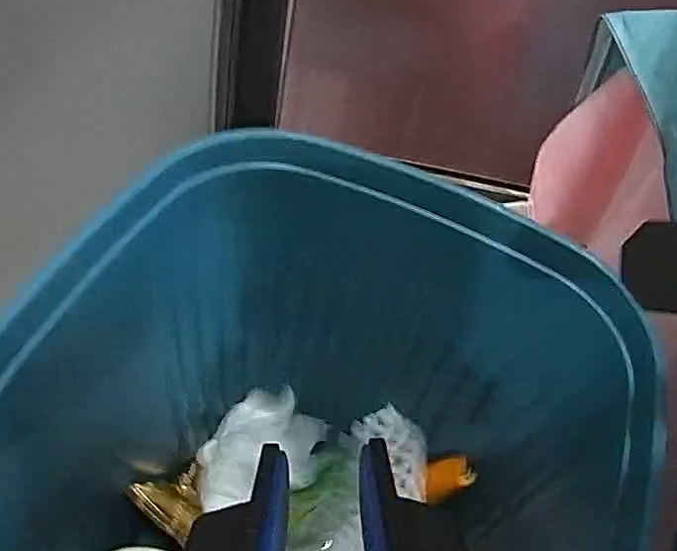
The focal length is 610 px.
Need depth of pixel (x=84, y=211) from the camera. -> Around 55.9 cm
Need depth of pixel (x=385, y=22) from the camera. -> Around 50.4 cm
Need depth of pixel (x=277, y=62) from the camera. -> Around 55.9 cm
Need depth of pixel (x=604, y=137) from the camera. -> Around 40.3 cm
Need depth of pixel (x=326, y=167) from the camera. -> Around 21.6 cm
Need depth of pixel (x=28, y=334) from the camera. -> Around 16.4 cm
